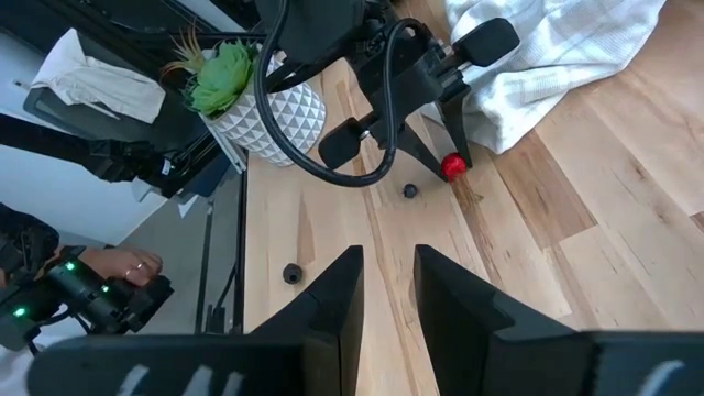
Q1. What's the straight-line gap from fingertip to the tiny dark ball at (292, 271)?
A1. 33.6 cm

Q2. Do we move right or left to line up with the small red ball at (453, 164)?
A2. right

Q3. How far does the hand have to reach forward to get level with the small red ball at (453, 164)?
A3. 23.0 cm

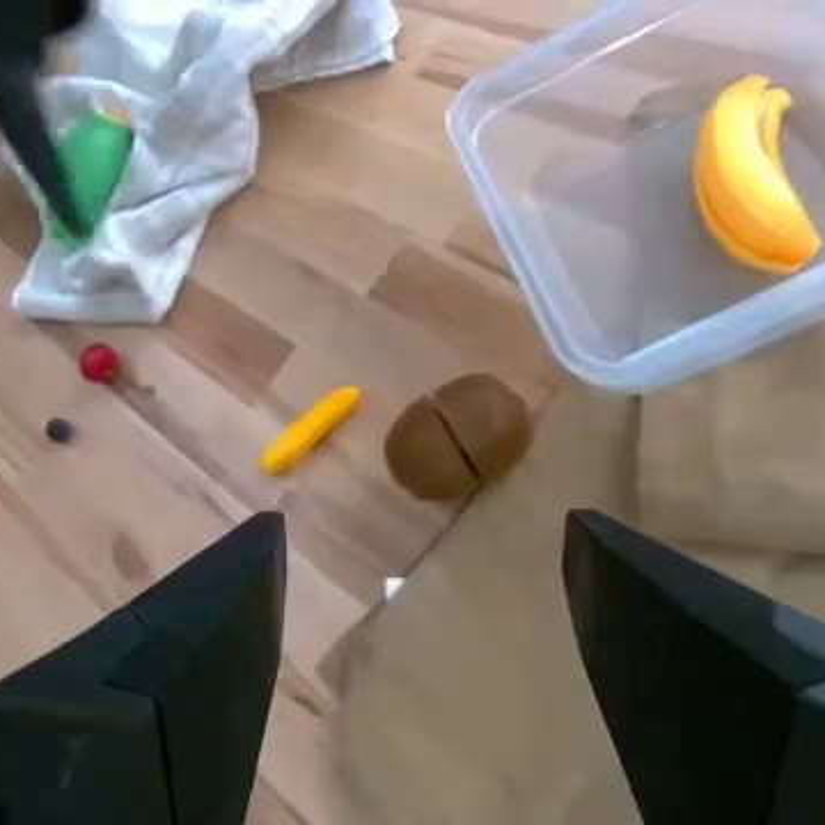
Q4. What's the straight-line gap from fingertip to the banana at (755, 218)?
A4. 27.8 cm

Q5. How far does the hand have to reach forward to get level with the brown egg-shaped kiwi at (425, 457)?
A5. 20.1 cm

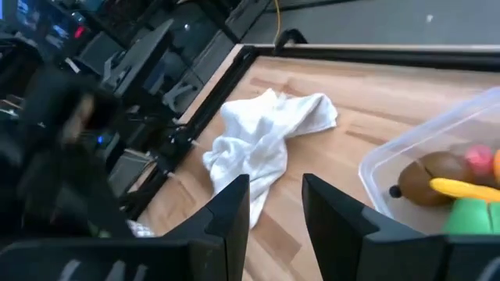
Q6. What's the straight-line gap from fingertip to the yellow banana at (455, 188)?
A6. 21.6 cm

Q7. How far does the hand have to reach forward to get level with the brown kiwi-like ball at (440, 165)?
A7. 13.6 cm

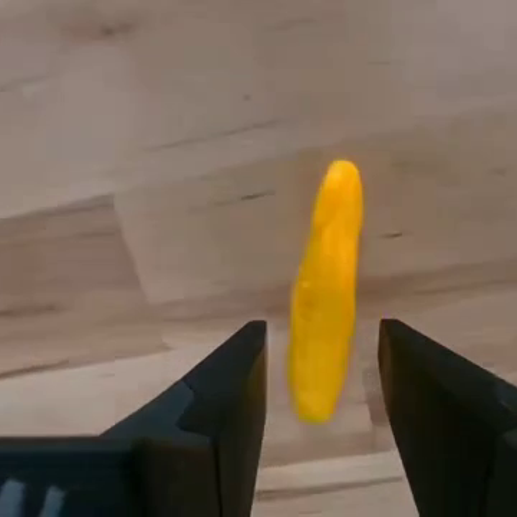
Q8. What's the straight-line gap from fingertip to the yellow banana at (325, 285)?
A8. 1.3 cm

